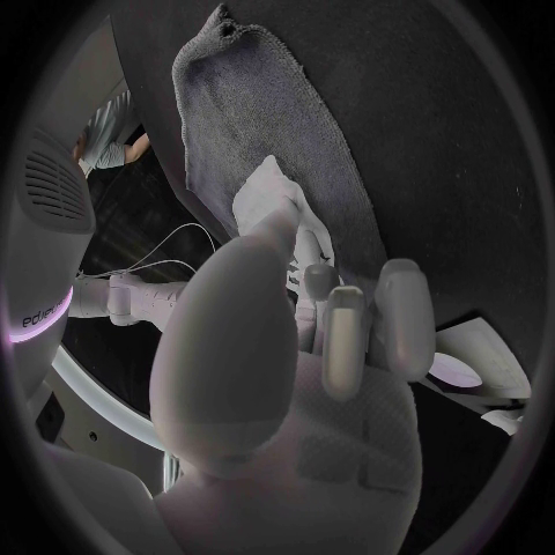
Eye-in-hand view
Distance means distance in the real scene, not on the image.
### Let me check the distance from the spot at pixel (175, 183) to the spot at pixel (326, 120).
Around 433 millimeters, point to point.

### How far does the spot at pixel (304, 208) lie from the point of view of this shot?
Roughly 128 millimeters from the viewpoint.

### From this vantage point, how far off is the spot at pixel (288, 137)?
82 millimeters or so.

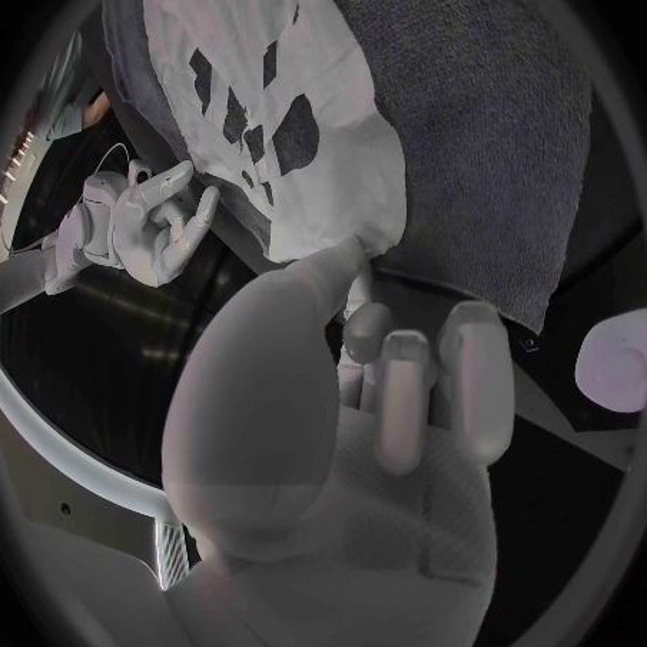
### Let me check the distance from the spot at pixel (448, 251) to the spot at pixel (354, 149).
Around 62 millimeters, point to point.

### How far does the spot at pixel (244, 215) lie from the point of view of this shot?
Roughly 222 millimeters from the viewpoint.

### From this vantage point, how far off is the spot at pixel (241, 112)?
86 millimeters or so.

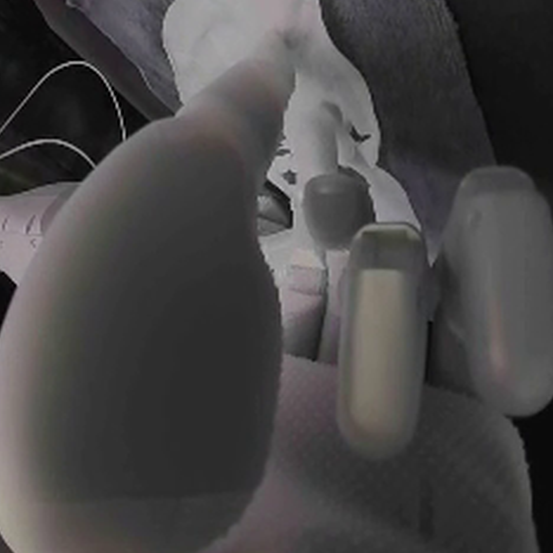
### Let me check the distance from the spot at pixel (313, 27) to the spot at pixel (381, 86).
Around 32 millimeters, point to point.

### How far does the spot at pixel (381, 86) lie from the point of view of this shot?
Roughly 110 millimeters from the viewpoint.

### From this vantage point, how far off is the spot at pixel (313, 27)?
104 millimeters or so.

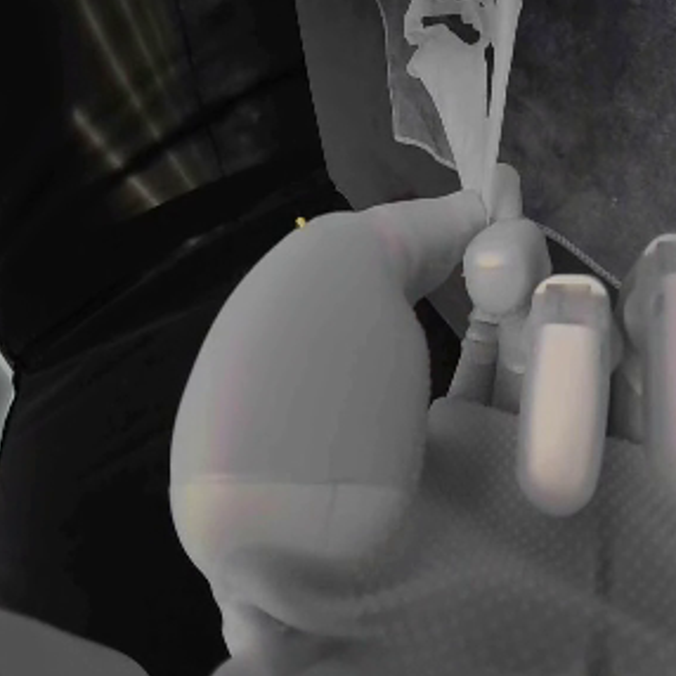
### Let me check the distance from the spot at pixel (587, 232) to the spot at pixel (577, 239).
Around 9 millimeters, point to point.

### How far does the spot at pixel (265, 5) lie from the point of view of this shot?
Roughly 755 millimeters from the viewpoint.

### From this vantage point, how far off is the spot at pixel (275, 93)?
971 millimeters or so.

